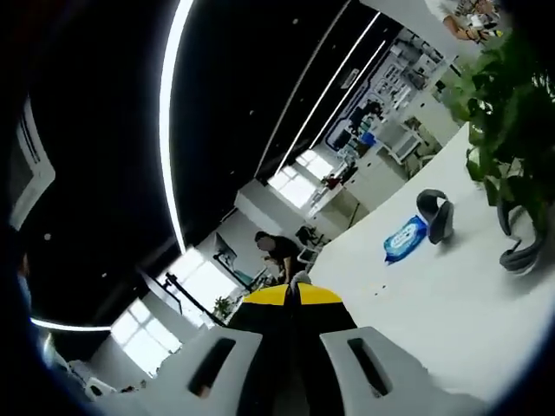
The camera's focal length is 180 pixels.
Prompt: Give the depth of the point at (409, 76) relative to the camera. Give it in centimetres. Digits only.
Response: 192.7

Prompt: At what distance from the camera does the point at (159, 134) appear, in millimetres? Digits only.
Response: 1363

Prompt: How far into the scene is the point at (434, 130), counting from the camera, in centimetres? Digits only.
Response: 165.7

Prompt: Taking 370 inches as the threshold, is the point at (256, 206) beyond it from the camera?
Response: nope

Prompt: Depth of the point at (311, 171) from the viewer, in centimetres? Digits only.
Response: 539.1

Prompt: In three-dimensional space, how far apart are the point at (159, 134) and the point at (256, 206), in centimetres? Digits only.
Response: 357.6

